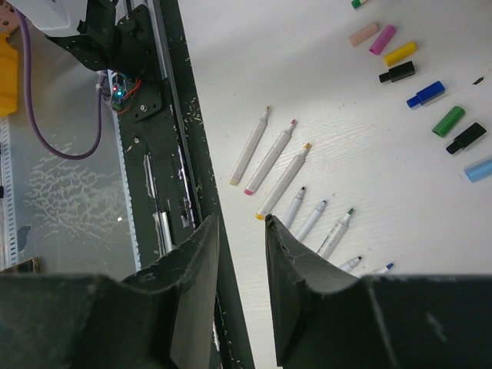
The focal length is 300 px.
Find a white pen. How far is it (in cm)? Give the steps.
Pixel: (254, 138)
Edge pixels: (232, 183), (269, 107)
Size in the image = sqrt((269 - 232)**2 + (183 - 107)**2) = 85 px
Actual size ~ 11.1 cm
Depth = focal length * actual size / size in the image = 300 * 11.1 / 85 = 39.2 cm
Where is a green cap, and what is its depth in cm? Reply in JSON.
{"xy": [450, 121], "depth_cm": 29.1}
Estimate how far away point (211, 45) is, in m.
0.44
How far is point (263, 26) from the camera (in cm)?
40.4
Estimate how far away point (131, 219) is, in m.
0.48
